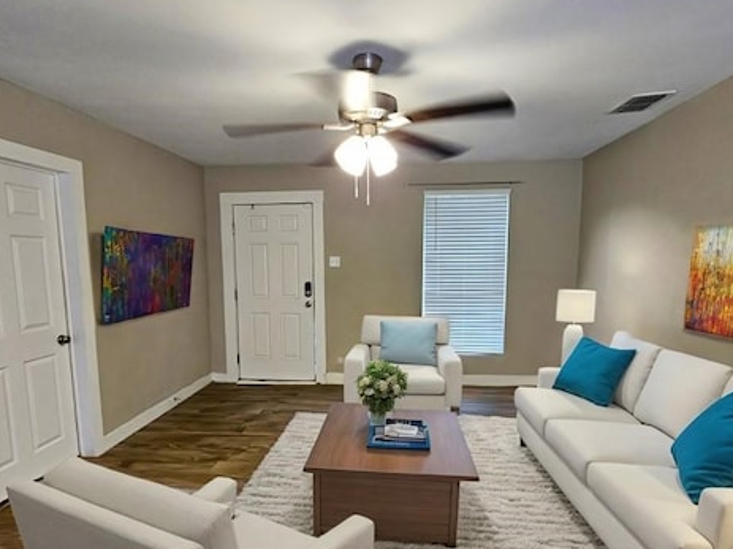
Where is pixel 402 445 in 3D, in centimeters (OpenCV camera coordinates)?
(19, 92, 234)

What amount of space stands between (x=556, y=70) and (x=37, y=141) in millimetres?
3098

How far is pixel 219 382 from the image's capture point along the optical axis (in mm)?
5158

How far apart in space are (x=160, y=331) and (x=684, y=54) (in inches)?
169

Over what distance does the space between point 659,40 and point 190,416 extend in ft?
13.9

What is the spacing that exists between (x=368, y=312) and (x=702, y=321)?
308cm

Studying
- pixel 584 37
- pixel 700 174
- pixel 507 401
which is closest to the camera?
pixel 584 37

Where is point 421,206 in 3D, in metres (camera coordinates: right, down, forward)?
(0.60, -0.72, 4.94)

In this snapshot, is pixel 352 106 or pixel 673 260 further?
pixel 673 260

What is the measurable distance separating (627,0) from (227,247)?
4.23 m

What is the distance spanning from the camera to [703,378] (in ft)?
7.61

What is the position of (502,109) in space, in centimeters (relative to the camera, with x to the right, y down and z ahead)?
(63, -75, 215)

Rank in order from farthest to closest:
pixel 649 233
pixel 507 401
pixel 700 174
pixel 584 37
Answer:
1. pixel 507 401
2. pixel 649 233
3. pixel 700 174
4. pixel 584 37

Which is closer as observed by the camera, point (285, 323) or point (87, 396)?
point (87, 396)

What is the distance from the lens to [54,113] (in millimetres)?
2995

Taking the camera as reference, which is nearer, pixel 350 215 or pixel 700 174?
pixel 700 174

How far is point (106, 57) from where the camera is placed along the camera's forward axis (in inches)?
93.3

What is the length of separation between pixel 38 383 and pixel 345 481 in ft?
7.22

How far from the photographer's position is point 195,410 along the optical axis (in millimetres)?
4175

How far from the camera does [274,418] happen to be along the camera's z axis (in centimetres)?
394

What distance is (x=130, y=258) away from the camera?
3625 millimetres

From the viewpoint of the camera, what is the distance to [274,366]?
514cm

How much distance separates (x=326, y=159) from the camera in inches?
119
